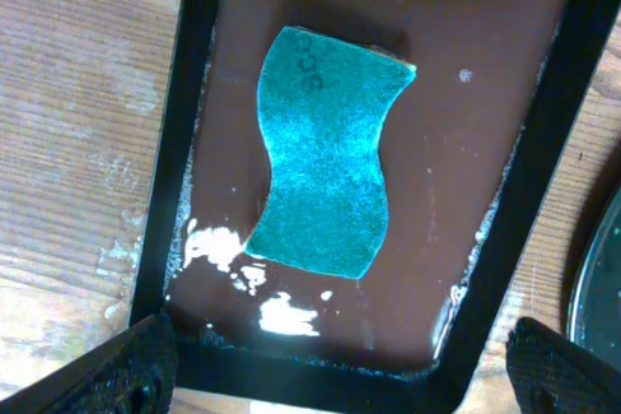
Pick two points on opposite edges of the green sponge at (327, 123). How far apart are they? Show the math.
Physical span ~ 11.5 cm
Opposite edges: (301, 269), (343, 41)
Span in the image = sqrt((343 - 301)**2 + (269 - 41)**2) = 232 px
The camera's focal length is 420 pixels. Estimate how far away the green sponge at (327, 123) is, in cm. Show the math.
Distance = focal length * physical span / span in the image = 420 * 11.5 / 232 = 20.8 cm
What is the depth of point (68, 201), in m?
0.229
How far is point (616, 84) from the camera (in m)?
0.237
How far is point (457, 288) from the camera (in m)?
0.256
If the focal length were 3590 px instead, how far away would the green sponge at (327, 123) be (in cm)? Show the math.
Distance = focal length * physical span / span in the image = 3590 * 11.5 / 232 = 178.0 cm
